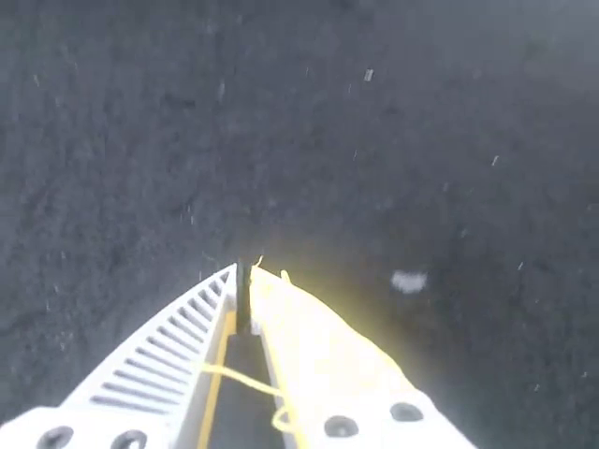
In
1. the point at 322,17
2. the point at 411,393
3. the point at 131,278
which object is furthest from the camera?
the point at 322,17

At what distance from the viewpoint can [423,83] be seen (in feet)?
0.717

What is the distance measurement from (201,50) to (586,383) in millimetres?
219

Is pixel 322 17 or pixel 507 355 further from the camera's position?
pixel 322 17

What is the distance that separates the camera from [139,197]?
0.567 ft

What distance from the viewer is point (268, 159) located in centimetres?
18.8

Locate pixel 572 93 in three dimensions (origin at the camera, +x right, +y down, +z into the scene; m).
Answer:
(0.153, -0.067, 0.229)

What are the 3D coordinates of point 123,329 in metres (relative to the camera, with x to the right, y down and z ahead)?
(-0.058, 0.040, 0.151)

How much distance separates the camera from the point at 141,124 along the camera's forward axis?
18.7 centimetres

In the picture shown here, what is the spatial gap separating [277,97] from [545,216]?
134 mm

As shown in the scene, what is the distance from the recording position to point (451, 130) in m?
0.208

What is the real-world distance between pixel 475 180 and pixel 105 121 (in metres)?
0.168

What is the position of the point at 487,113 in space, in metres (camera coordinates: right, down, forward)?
(0.100, -0.053, 0.215)

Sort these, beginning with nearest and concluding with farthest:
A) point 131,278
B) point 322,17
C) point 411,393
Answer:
point 411,393
point 131,278
point 322,17

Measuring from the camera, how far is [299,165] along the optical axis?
0.620 feet

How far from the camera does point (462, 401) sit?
155 millimetres

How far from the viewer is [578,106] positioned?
0.741 ft

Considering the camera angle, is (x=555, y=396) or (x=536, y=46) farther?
(x=536, y=46)

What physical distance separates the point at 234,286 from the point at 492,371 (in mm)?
110

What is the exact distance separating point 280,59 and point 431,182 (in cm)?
9.6

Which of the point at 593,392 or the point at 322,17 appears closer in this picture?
the point at 593,392

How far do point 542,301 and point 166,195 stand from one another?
160mm

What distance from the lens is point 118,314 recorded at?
0.153 m
